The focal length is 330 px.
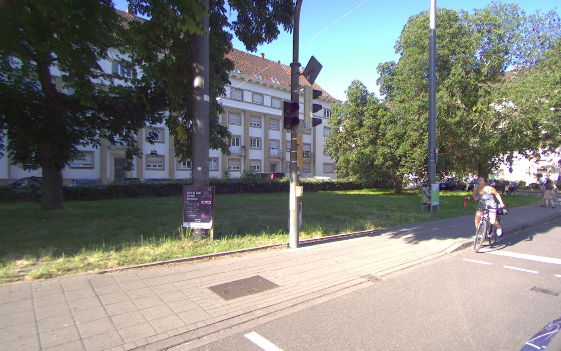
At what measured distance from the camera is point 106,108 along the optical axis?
535 inches

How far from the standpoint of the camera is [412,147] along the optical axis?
1021 inches

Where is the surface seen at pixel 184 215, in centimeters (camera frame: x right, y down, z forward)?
(-200, 80, 674)

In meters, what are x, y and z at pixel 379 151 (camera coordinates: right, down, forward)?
(7.42, -1.74, 24.78)

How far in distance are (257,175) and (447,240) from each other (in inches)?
762

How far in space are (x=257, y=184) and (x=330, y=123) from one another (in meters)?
9.61

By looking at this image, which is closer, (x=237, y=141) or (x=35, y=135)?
(x=35, y=135)

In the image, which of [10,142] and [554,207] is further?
[554,207]

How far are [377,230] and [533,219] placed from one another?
7.12 metres

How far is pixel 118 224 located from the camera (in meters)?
8.91

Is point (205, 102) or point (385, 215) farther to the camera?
point (385, 215)

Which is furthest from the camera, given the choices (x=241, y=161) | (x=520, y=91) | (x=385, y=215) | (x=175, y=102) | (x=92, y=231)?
(x=241, y=161)

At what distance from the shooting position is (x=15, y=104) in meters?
13.9

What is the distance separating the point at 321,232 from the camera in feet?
26.0

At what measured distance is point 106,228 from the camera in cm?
813

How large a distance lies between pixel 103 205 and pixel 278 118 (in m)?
38.3

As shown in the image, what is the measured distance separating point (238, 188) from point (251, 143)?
22901 millimetres

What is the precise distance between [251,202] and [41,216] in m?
8.50

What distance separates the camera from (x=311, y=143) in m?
55.8

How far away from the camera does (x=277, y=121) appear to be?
50440 millimetres

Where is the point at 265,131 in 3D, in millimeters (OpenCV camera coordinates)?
(-2273, -6162, 48313)

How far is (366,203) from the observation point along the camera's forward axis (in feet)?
53.5

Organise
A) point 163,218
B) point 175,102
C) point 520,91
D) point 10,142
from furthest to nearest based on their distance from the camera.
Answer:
point 520,91, point 10,142, point 163,218, point 175,102
